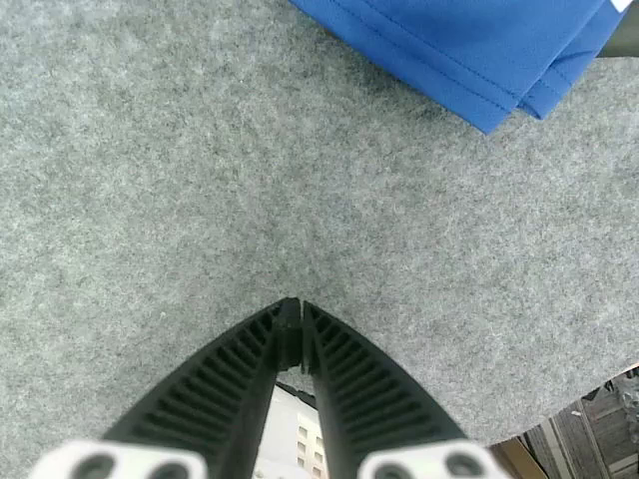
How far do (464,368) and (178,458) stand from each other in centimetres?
19.4

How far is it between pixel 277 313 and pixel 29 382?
181mm

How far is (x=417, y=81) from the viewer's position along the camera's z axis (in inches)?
7.60

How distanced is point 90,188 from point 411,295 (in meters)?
0.165

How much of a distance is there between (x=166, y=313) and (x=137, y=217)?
0.051 meters

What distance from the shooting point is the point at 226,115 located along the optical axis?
0.211m

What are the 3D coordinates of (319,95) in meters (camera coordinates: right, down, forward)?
(-0.005, -0.068, 0.211)

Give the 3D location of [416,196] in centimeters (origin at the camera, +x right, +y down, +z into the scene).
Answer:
(4.3, -2.2, 22.1)

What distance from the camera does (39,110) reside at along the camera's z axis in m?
0.207

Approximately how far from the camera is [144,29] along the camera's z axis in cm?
20.3

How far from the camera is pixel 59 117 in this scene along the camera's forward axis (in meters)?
0.208

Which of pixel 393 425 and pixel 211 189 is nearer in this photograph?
pixel 393 425

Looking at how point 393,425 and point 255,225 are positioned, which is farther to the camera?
point 255,225

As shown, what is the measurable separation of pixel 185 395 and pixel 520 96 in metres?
0.173

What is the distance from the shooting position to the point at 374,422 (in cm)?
8.7

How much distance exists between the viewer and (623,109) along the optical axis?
8.57 inches

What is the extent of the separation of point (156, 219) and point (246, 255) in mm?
46

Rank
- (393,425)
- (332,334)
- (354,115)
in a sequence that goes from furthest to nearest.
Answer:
(354,115) → (332,334) → (393,425)

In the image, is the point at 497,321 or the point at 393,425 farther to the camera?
the point at 497,321

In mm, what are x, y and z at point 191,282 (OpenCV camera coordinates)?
(-69, 21, 226)

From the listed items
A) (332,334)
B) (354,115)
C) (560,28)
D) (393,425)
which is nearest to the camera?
(393,425)

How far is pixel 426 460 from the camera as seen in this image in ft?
0.240

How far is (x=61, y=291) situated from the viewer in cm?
22.5
